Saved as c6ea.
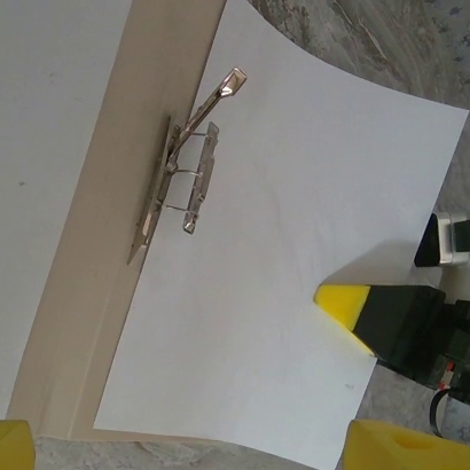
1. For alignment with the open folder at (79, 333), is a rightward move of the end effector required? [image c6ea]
no
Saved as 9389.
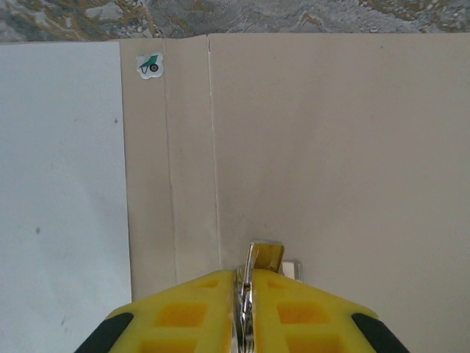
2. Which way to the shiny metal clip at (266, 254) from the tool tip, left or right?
right
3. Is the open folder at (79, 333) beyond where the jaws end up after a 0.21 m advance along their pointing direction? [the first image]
no
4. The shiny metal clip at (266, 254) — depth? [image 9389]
0.126 m
